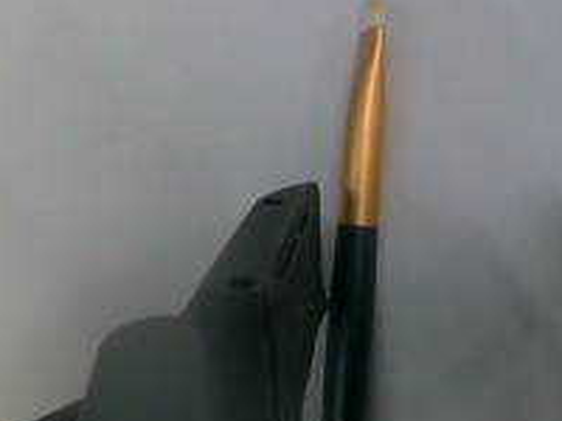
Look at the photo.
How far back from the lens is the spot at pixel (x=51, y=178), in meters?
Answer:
0.12 m
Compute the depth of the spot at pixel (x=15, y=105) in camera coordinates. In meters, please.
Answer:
0.12 m
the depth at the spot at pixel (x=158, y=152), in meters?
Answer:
0.12 m
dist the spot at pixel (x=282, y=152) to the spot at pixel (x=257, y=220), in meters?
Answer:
0.03 m
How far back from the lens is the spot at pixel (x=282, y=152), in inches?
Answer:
5 in
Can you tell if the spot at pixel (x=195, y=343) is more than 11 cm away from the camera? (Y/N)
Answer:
N
